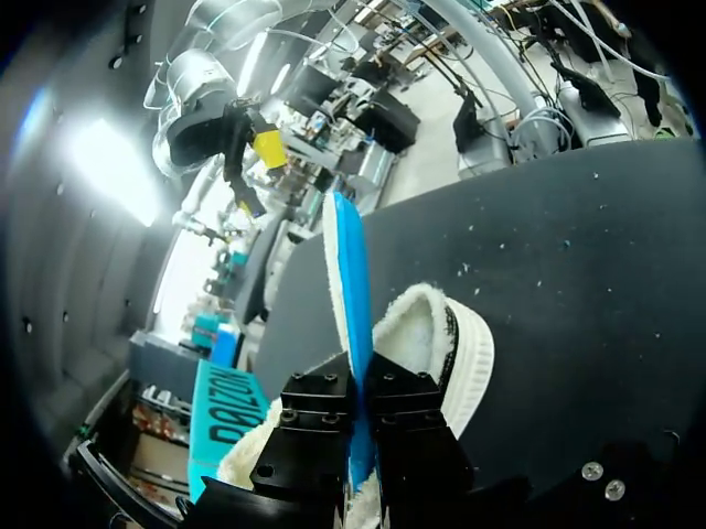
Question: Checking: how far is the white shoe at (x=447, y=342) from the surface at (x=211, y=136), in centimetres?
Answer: 31.6 cm

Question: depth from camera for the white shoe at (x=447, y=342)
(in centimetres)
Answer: 11.9 cm

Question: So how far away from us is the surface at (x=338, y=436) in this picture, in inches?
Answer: 2.4 in

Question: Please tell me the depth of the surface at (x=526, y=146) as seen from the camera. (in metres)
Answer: 0.634 m

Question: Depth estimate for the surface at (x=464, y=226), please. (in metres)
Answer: 0.193 m

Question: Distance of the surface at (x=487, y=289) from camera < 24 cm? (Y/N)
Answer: Y

